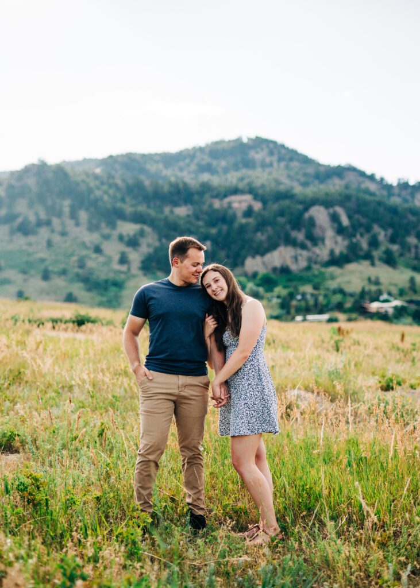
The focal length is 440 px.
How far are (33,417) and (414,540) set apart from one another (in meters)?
3.99

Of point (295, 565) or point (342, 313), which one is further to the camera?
point (342, 313)

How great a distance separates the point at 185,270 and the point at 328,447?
7.44 feet

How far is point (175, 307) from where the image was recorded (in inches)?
142

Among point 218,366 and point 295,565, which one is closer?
point 295,565

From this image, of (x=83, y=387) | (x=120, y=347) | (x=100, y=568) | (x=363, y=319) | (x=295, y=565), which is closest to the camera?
(x=100, y=568)

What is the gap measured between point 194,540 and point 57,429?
7.70ft

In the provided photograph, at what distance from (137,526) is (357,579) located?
1488 mm

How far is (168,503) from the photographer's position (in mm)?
3635

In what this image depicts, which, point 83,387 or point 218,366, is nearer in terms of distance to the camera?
point 218,366

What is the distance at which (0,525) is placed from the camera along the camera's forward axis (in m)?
2.91

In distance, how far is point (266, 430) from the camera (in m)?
3.34

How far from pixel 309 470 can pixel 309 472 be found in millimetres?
19

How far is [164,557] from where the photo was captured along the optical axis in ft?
9.53

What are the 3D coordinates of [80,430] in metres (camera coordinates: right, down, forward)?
(-1.47, 1.55, 5.02)

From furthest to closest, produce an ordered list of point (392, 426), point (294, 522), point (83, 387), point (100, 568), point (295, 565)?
1. point (83, 387)
2. point (392, 426)
3. point (294, 522)
4. point (295, 565)
5. point (100, 568)

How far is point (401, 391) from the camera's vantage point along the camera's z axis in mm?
7816

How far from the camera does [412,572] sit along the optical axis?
2.94 m

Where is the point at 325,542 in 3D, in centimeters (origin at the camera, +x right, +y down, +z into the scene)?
(78, 169, 300)

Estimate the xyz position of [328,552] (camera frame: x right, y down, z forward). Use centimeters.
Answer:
(78, 170, 292)

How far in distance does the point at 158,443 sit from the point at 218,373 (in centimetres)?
71

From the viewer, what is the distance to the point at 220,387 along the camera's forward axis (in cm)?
349

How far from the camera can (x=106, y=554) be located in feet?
8.07
